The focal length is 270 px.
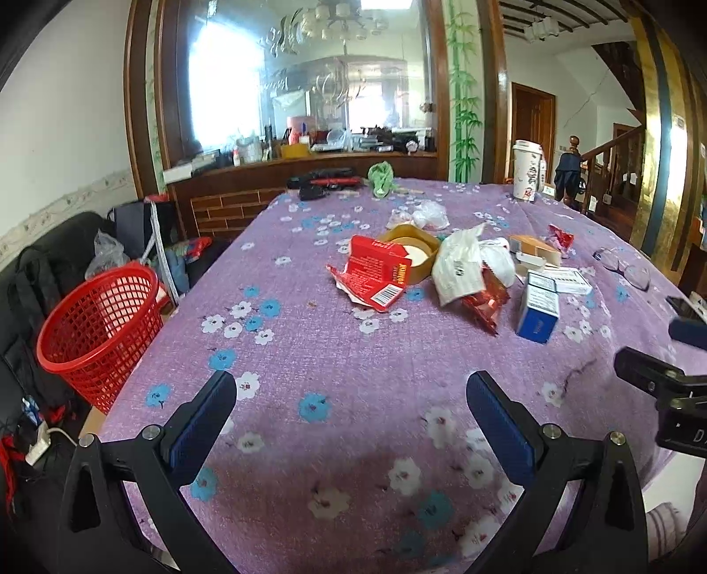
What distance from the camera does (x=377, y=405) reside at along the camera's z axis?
0.174 metres

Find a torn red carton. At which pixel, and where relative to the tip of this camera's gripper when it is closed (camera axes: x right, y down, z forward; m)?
(376,274), offset (0.025, -0.055, 0.148)

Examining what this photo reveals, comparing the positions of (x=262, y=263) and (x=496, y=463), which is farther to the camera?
(x=262, y=263)

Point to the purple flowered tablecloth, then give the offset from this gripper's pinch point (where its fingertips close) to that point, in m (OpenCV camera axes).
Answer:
(309,353), offset (-0.035, 0.014, 0.088)

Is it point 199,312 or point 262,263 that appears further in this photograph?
point 262,263

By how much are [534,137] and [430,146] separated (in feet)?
15.008

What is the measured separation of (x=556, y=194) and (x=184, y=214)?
3632mm

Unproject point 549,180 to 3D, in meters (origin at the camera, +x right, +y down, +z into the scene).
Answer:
(3.521, -2.023, 3.575)

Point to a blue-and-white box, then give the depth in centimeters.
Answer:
(537, 307), 19.9 centimeters

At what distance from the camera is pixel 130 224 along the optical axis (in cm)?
83.2

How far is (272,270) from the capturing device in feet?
1.111

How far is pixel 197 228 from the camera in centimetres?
112.9

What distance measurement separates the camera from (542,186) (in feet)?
1.996

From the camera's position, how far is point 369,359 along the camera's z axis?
21.1cm

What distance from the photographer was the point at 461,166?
41.03 inches

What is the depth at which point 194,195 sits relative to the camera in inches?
40.60

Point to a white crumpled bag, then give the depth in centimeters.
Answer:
(460, 270), 22.4 centimeters

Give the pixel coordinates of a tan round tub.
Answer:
[413,252]

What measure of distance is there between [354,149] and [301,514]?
3.488ft

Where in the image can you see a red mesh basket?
(100, 331)

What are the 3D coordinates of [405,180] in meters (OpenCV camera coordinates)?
(0.170, -0.365, 0.804)

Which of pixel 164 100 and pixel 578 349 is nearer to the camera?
pixel 578 349

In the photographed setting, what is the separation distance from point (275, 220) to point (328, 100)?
797mm
